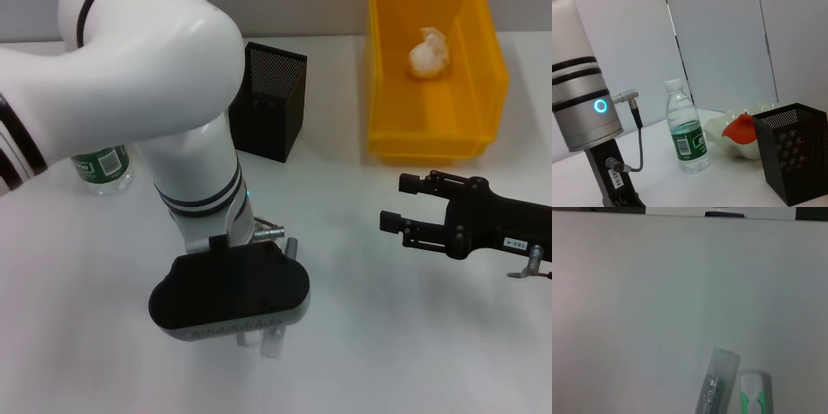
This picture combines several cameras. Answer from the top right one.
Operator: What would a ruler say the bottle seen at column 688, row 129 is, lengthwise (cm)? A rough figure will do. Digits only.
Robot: 18
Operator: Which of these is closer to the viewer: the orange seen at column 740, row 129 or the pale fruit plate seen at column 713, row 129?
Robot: orange
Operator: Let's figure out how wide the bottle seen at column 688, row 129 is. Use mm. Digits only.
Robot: 59
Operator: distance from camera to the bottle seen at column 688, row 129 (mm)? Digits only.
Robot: 473
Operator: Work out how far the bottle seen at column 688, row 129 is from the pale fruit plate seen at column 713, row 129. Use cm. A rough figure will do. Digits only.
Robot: 12
